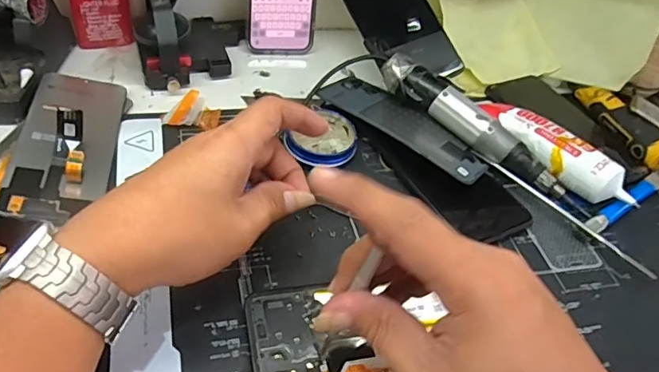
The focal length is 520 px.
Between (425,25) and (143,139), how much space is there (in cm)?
31.0

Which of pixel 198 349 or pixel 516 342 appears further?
pixel 198 349

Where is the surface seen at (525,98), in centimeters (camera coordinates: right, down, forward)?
(21.2, -9.7, 58.7)

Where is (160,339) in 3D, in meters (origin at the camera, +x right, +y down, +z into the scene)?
(-0.110, 0.098, 0.327)

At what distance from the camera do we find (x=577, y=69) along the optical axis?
57.9 centimetres

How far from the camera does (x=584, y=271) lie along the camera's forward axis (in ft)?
1.399

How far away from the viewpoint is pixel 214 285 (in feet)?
1.180

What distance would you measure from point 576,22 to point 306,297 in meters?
0.432

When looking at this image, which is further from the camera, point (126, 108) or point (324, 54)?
point (324, 54)

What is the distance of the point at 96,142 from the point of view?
16.85 inches

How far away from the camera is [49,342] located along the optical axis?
229 millimetres

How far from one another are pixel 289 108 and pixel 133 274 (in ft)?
0.472

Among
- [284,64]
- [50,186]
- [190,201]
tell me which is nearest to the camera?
[190,201]

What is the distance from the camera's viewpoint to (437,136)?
49.3cm

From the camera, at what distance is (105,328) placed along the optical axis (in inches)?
9.94

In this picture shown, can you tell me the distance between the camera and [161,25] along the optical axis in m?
0.457

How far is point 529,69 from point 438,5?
0.124 metres

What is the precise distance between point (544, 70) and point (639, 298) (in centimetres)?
27.7

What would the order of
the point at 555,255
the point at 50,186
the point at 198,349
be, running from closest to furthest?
the point at 198,349 < the point at 50,186 < the point at 555,255

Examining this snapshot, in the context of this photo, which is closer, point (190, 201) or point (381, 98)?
point (190, 201)

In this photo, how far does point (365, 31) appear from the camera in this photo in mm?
544

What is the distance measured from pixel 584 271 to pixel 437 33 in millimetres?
262

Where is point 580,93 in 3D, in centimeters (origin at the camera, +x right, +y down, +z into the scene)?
(26.5, -10.0, 57.8)
